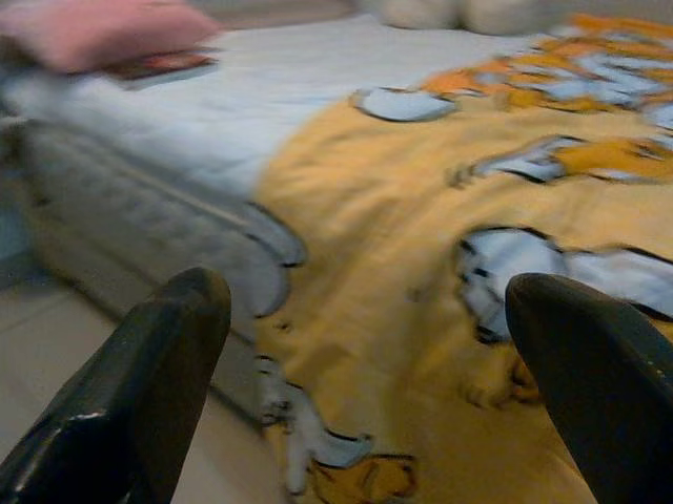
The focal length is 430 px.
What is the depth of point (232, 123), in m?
0.60
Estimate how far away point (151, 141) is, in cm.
62.9
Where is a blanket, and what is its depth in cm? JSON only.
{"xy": [545, 173], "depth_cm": 39.2}
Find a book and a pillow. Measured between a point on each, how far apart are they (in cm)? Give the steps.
Book: pixel (150, 70), depth: about 83.7 cm
Pillow: pixel (70, 36), depth: about 81.2 cm
Difference in the image plane: about 15.2 cm
Depth difference = 83.7 - 81.2 = 2.5 cm
Distance = sqrt(difference in the image plane^2 + depth difference^2) = sqrt(15.2^2 + 2.5^2) = 15.4 cm
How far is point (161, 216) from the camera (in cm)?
63.7
